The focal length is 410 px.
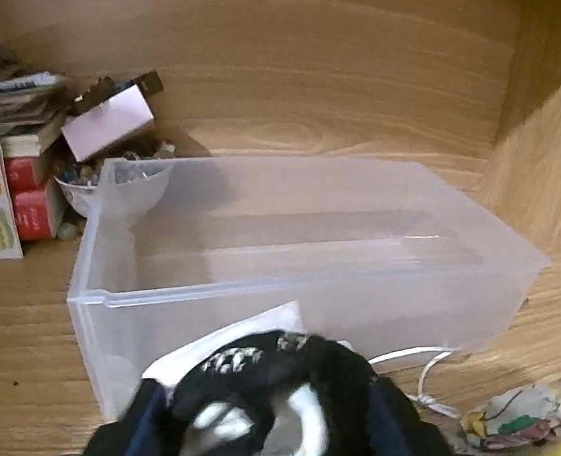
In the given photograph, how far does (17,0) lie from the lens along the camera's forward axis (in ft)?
0.911

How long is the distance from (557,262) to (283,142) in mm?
329

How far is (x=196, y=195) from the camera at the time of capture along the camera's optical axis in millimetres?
293

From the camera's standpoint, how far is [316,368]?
11.1cm

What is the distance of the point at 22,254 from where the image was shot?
0.938 feet

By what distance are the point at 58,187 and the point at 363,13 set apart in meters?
0.339

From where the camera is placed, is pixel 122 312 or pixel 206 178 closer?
pixel 122 312

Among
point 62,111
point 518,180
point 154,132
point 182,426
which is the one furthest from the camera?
point 518,180

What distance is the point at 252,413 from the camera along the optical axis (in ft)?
0.337

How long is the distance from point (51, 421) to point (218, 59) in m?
0.334

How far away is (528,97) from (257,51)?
33.0cm

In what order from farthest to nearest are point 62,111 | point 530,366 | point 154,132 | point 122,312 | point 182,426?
point 154,132 > point 62,111 > point 530,366 > point 122,312 > point 182,426

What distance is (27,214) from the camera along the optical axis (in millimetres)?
275

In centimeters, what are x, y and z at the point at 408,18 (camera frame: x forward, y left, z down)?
(39.1, -14.0, -23.5)

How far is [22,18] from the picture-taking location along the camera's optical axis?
28.8 cm

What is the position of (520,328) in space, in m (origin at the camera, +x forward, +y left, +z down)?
(0.267, -0.186, 0.071)

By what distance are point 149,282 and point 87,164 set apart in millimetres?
119

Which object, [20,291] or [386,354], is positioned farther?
[20,291]

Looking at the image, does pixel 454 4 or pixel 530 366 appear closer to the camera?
pixel 530 366

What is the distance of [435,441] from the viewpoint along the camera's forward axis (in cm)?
7.9

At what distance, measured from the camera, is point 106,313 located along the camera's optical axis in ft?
0.454

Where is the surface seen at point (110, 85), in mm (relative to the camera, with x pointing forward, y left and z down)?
(299, 136, -120)

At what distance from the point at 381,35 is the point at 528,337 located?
0.326 metres
